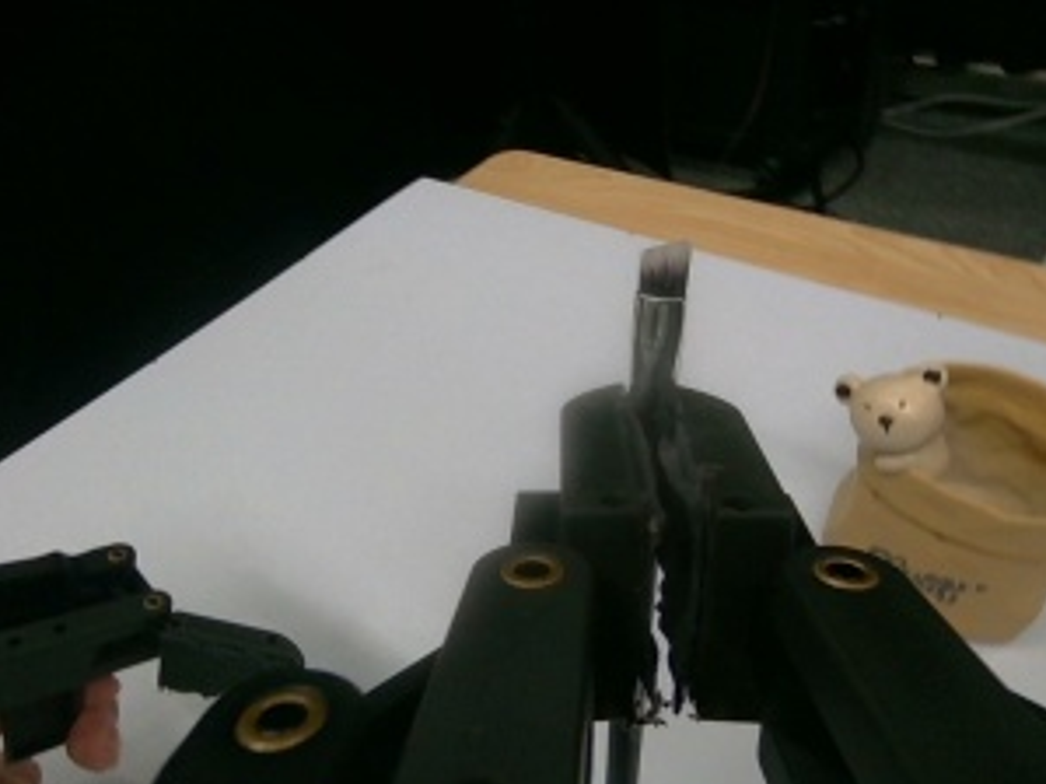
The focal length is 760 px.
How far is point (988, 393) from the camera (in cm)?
27.3
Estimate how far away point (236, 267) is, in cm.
110.5
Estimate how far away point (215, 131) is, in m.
1.016
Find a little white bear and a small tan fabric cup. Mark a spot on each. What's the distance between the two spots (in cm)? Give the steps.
Little white bear: pixel (897, 404), depth ≈ 23.3 cm
Small tan fabric cup: pixel (981, 526), depth ≈ 23.4 cm
Offset in the image plane ≈ 4.6 cm
Depth offset = 23.4 - 23.3 = 0.1 cm
Total distance = √(offset in the image plane² + depth offset²) = √(4.6² + 0.1²) = 4.6 cm
